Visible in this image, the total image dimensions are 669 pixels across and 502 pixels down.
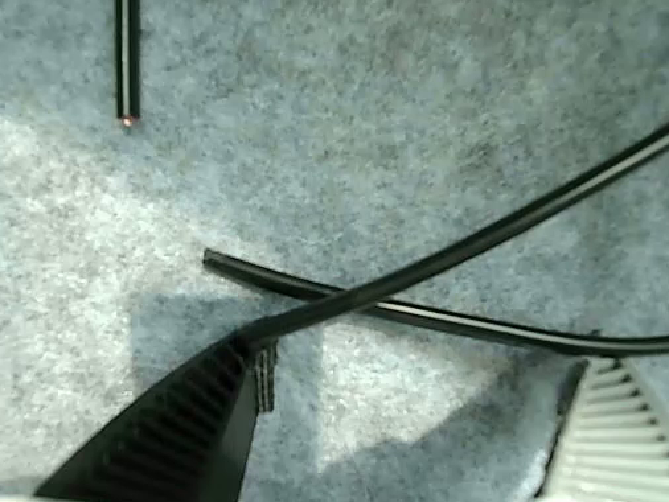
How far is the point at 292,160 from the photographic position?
4.63 inches

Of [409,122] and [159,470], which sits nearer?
[159,470]

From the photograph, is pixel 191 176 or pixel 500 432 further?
pixel 500 432

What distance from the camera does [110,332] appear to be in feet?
0.390

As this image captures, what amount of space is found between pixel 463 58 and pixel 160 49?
0.058 m

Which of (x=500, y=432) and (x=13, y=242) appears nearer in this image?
(x=13, y=242)

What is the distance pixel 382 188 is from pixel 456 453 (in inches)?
2.44

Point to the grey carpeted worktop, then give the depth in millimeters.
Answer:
[407, 93], 119 millimeters

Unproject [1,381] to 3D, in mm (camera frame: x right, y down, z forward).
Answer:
(-68, 26, 118)

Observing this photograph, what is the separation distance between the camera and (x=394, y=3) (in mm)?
115

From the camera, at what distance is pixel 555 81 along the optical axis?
12.3cm

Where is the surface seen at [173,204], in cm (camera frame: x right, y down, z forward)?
(-3.2, -0.9, 11.6)

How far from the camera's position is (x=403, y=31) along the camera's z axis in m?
0.117

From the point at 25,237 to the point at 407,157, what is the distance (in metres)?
0.077

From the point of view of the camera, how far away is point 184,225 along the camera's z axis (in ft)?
0.384

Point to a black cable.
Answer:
(473, 242)

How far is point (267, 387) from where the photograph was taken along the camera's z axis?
0.118 meters

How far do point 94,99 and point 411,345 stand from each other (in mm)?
79

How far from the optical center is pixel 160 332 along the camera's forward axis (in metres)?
0.121
